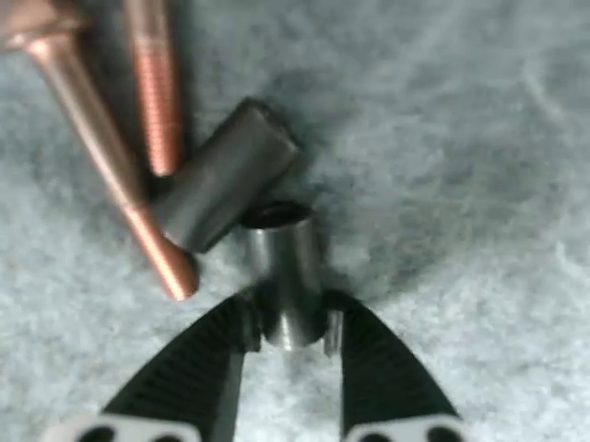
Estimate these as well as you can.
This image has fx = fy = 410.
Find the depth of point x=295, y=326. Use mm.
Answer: Approx. 113 millimeters
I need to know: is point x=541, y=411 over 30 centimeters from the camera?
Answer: No
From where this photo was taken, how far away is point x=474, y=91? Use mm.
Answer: Approx. 103 millimeters
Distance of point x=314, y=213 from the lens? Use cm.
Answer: Approx. 12.1 centimeters
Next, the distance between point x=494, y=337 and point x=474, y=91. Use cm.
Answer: Approx. 8.0 centimeters
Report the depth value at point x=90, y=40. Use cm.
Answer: Approx. 10.5 centimeters
